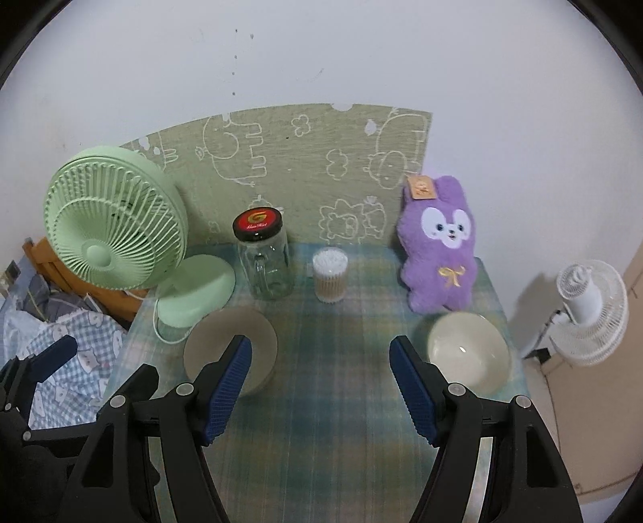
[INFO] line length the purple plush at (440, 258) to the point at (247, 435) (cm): 36
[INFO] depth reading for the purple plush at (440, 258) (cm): 34
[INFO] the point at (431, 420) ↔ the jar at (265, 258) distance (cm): 30
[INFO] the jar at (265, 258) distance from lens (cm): 34
